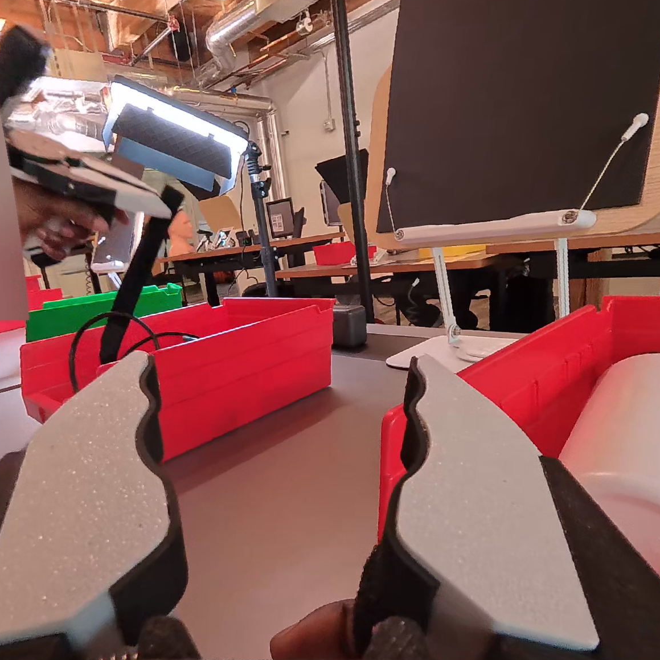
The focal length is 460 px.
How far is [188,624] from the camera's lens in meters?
0.207

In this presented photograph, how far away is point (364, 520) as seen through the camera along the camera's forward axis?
28.5cm

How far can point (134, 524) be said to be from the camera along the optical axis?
0.068 metres

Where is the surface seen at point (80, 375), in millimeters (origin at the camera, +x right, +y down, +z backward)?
(-294, 56, -499)

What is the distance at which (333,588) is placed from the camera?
0.228 m

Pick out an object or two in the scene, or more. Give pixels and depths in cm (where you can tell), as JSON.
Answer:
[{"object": "white roll", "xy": [659, 476], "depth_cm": 18.3}, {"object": "strap", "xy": [133, 275], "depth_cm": 44.5}, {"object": "white stand", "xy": [488, 228], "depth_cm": 52.8}, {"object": "green bin", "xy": [103, 304]}, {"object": "grey table", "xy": [269, 488], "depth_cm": 32.9}]

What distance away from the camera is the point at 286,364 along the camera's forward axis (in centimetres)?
48.0

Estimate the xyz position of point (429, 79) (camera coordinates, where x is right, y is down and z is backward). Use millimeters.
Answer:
(109, -288, -601)

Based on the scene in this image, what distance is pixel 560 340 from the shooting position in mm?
314

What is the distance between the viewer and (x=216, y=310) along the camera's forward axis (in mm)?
645

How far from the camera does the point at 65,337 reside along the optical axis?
490mm
